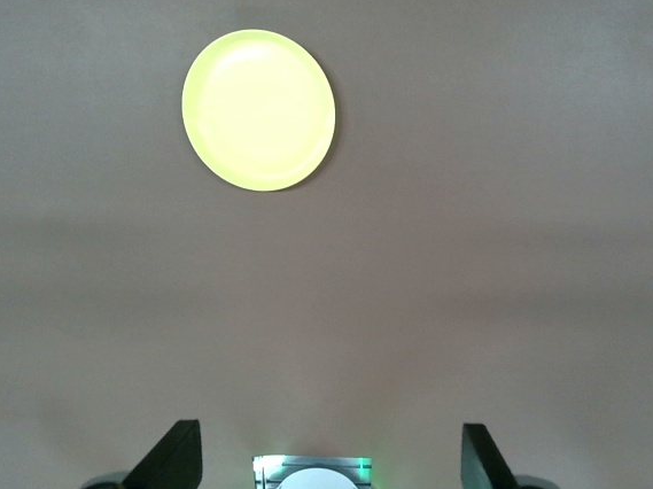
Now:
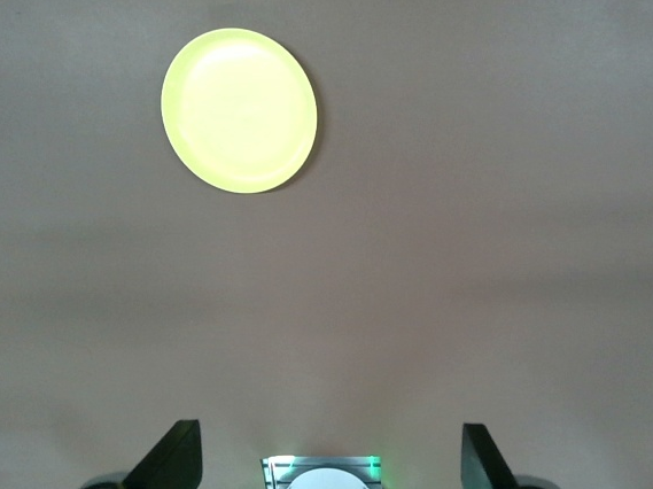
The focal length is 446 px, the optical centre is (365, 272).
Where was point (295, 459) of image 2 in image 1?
[286, 459]
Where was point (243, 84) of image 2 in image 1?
[264, 84]
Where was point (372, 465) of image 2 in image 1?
[362, 467]
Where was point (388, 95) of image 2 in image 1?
[404, 105]
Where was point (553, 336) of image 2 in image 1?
[547, 346]
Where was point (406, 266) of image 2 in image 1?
[411, 271]
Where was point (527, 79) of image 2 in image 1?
[536, 98]
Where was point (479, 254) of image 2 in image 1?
[481, 262]
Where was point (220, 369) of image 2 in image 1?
[219, 364]
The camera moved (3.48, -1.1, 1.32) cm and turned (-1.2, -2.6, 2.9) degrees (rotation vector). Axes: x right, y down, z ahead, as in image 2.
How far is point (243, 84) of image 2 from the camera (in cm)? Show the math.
Same point in image 1: (264, 84)
Lens distortion: small
With the camera's turn undone = (264, 84) rotated by (1.2, 2.6, -2.9) degrees = (275, 80)
Disparity in x = 275 - 243 = 32 px
Pixels from centre = 275 - 365 = -90 px
Depth = (focal length * move right - pixels from centre * move ahead) / disparity = (446 * 3.48 - (-90) * 1.32) / 32 = (1552.08 - (-118.8)) / 32 = 1670.88 / 32 = 52.2 cm
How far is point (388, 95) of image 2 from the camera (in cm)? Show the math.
Same point in image 1: (404, 105)
Lens distortion: small
With the camera's turn undone = (404, 105) rotated by (1.2, 2.6, -2.9) degrees = (416, 91)
Disparity in x = 416 - 388 = 28 px
Pixels from centre = 416 - 365 = 51 px
Depth = (focal length * move right - pixels from centre * move ahead) / disparity = (446 * 3.48 - 51 * 1.32) / 28 = (1552.08 - 67.32) / 28 = 1484.76 / 28 = 53.0 cm
